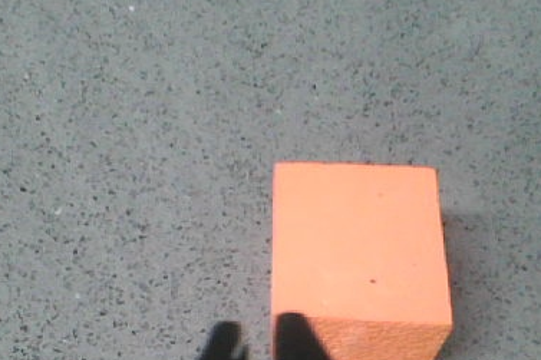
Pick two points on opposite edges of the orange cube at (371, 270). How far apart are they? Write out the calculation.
Actual span ≈ 5.9 cm
Endpoints: (273, 269), (447, 272)
Span in pixels = sqrt((447 - 273)^2 + (272 - 269)^2) = 174 px
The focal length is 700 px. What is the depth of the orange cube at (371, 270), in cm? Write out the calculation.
Depth = focal length * actual span / span in pixels = 700 * 5.9 / 174 = 23.7 cm
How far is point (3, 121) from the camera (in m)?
0.355
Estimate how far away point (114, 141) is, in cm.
34.8
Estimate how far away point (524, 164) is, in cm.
33.8
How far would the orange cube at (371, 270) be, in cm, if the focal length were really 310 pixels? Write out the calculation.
Depth = focal length * actual span / span in pixels = 310 * 5.9 / 174 = 10.5 cm
